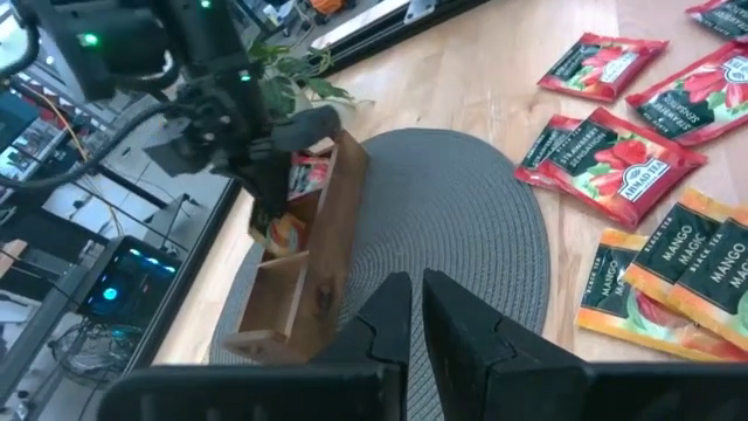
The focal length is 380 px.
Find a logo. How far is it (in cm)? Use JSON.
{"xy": [643, 174], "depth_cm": 24.0}
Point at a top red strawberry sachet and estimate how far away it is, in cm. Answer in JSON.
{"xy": [692, 105], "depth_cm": 24.8}
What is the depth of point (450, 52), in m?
0.482
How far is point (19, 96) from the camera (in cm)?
245.4
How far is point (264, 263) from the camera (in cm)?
36.7
